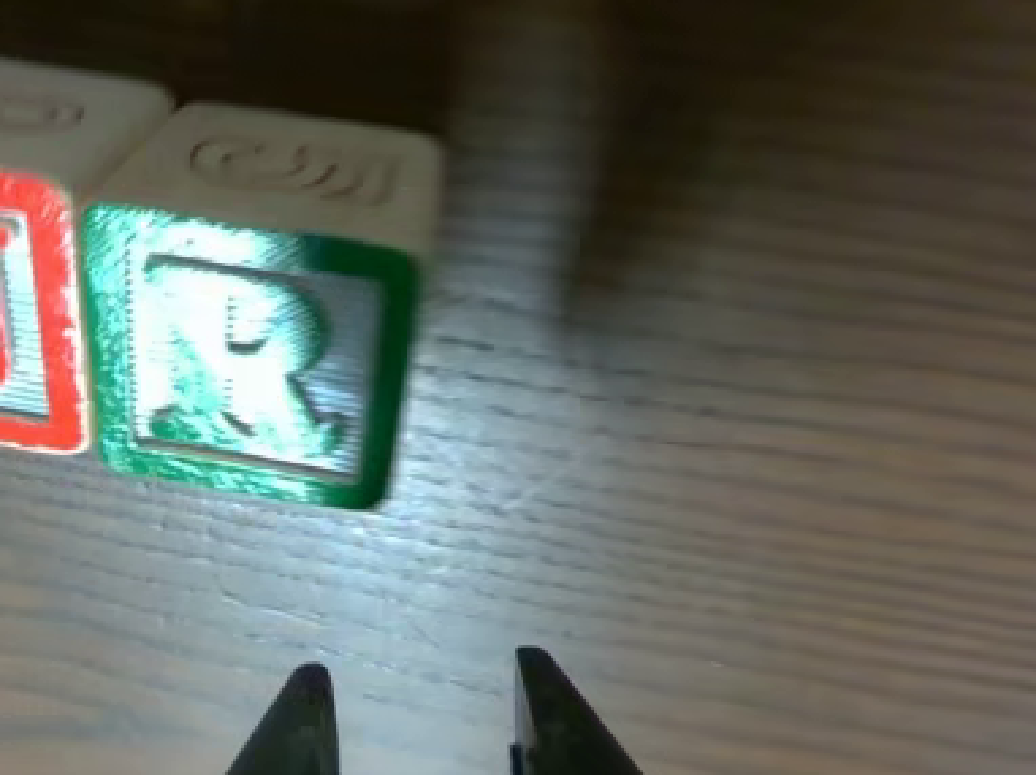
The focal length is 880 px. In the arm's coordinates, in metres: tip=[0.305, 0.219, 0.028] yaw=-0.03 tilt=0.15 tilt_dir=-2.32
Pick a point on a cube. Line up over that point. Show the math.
Cube: pixel (259, 226)
Spot straight below the gripper: (426, 510)
Error right in the picture ≈ -0.012 m
Error up in the picture ≈ 0.054 m
Picture right, in the arm's axes = (cos(yaw), sin(yaw)) = (cos(-0.03), sin(-0.03)) = (1.000, -0.030)
Picture up, in the arm's axes = (-sin(yaw), cos(yaw)) = (0.030, 1.000)
Move = error right × picture right + error up × picture up = -0.012 × (1.000, -0.030) + 0.054 × (0.030, 1.000) = (-0.010, 0.054) m
New position = tip + move = (0.305, 0.219) + (-0.010, 0.054) = (0.295, 0.273) m
Length of the move = √((-0.010)² + 0.054²) = 0.055 m
Lined up before moving (within 0.02 m)? 0.055 ≥ 0.02, so no
